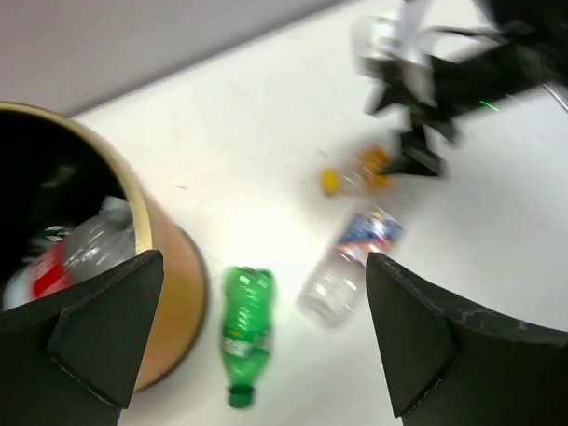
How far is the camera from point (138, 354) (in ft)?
0.40

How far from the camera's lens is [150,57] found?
0.51 meters

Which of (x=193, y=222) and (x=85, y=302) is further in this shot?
(x=193, y=222)

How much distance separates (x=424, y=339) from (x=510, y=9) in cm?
30.4

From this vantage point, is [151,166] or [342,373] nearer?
[342,373]

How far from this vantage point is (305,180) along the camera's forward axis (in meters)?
0.52

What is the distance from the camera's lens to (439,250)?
50.6 centimetres

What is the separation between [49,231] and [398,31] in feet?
1.23

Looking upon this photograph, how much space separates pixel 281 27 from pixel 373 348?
0.51 m

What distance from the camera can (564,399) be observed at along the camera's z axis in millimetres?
50

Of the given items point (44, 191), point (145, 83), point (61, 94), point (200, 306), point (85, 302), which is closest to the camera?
point (85, 302)

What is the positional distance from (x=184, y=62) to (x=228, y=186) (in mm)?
210

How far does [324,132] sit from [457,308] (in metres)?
0.48

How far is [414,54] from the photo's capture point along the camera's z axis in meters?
0.29

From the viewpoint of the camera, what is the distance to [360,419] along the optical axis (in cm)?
43.6

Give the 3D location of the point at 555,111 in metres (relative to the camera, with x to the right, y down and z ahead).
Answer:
(0.431, -0.161, 0.588)

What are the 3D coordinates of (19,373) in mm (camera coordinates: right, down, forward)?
(-50, 31, 67)

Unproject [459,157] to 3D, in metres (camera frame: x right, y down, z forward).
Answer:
(0.261, -0.083, 0.551)

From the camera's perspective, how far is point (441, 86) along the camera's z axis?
1.092 ft

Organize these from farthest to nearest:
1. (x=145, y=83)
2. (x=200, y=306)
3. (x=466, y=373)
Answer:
1. (x=145, y=83)
2. (x=200, y=306)
3. (x=466, y=373)

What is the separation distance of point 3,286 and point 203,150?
0.29 m

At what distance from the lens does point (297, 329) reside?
0.46 m

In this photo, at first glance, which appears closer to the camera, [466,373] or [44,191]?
[466,373]
